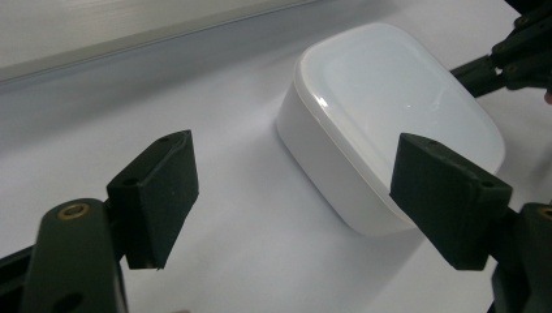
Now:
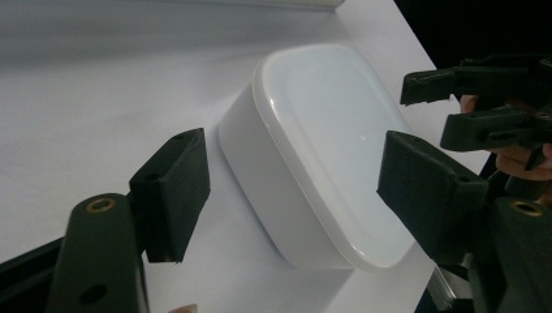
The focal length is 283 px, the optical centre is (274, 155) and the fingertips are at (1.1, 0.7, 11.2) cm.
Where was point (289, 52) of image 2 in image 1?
[326, 42]
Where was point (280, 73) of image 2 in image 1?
[317, 63]
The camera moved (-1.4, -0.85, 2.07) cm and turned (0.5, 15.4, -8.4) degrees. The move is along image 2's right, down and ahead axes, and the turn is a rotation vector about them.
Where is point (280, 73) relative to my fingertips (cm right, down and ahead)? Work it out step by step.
Match in image 1: (317, 63)
Lens distortion: small
Corrected for the turn = (317, 63) rotated by (-0.5, -15.4, 8.4) degrees = (253, 68)
Parallax in x = 253 - 280 = -27 px
Pixels from centre = 253 - 274 = -21 px
Depth = (focal length * move right - pixels from centre * move ahead) / parallax = (283 * (-1.4) - (-21) * 2.07) / (-27) = (-396.2 - (-43.47)) / (-27) = -352.73 / (-27) = 13.1 cm
Right of the camera = (x - centre x) * depth / focal length = (280 - 274) * 13.1 / 283 = 0.3 cm
Down from the camera = (y - centre y) * depth / focal length = (73 - 155) * 13.1 / 283 = -3.8 cm
Offset = (right, down, depth) - fingertips = (0.3, -3.8, 13.1) - (1.1, 0.7, 11.2) = (-0.8, -4.5, 1.9) cm
If I closed now, would that point be between the fingertips? no
